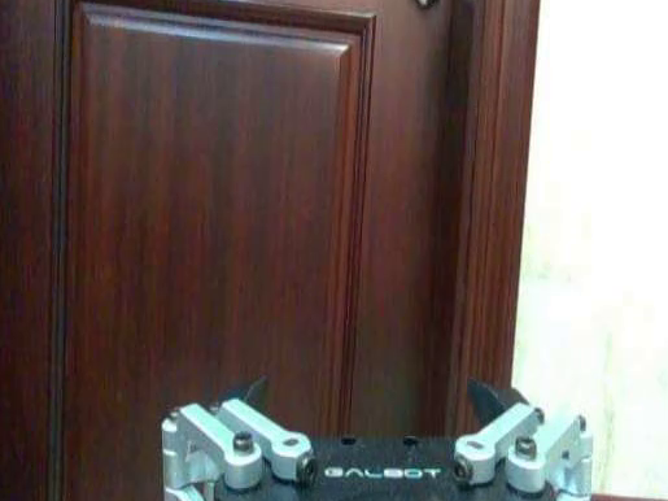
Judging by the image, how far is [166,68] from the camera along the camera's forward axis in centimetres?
61.6

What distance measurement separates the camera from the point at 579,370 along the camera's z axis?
54.7 cm

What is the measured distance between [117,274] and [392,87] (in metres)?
0.456

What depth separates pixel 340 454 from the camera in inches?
5.30

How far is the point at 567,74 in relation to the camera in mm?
529

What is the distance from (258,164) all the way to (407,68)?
0.805 ft

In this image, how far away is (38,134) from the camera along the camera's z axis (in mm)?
616

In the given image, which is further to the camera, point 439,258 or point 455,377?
point 439,258

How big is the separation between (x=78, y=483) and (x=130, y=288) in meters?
0.239

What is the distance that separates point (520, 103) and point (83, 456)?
2.377ft

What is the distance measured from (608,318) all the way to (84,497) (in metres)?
0.781

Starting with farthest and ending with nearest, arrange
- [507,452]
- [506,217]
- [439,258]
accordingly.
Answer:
1. [439,258]
2. [506,217]
3. [507,452]

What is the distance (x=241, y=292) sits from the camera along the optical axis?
2.103 feet

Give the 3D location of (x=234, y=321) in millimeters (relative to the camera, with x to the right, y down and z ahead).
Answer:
(-149, 80, 644)

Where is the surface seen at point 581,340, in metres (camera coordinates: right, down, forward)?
(0.329, 0.089, 0.545)

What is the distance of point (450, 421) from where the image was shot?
0.551m

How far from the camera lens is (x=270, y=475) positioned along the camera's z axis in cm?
13.2

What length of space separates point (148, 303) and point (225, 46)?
305mm

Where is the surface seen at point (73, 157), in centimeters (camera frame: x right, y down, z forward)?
(-37.4, -10.0, 62.0)

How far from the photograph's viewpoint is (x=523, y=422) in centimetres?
14.0

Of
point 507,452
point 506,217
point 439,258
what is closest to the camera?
point 507,452

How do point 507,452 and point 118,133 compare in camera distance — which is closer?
point 507,452

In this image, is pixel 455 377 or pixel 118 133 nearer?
pixel 455 377
